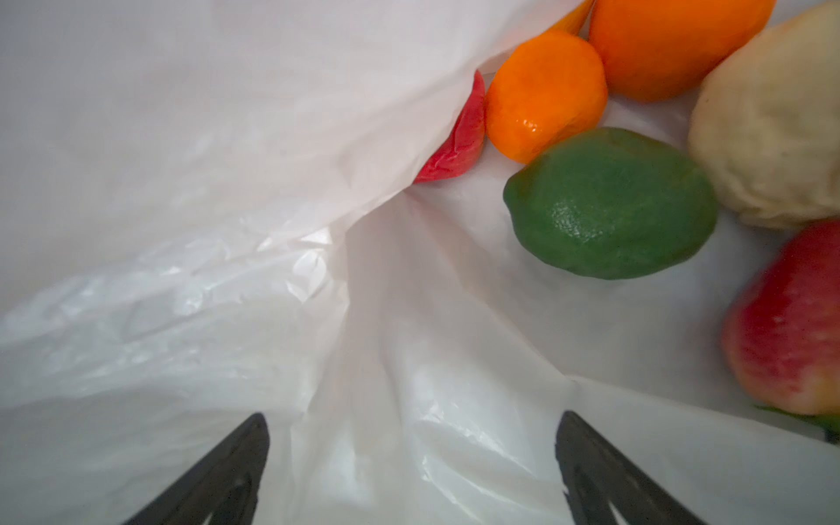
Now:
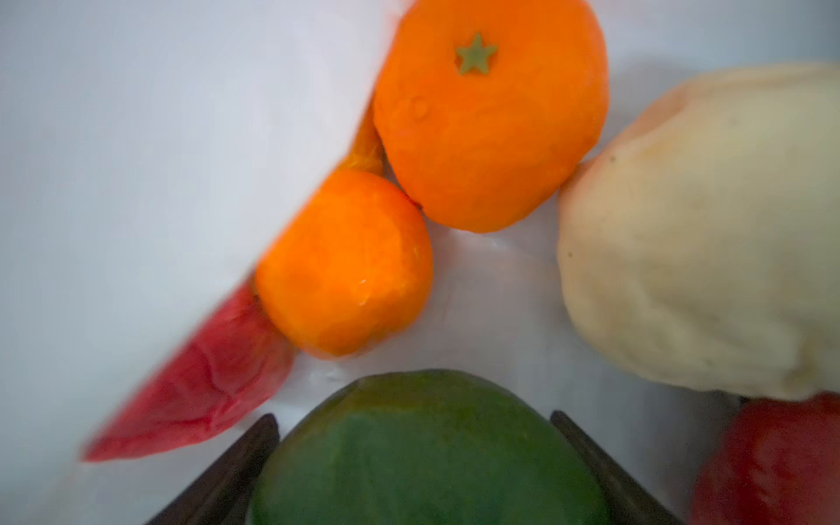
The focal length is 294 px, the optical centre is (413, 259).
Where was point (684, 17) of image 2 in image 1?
out of view
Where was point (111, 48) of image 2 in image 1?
out of view
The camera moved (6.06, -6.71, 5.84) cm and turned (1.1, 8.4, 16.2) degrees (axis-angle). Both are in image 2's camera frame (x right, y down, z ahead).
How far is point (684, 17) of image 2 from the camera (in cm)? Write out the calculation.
Same point in image 1: out of view, so can't triangulate
Depth ≈ 11.2 cm
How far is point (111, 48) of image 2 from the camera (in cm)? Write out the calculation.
Same point in image 1: out of view, so can't triangulate
Depth ≈ 17.6 cm
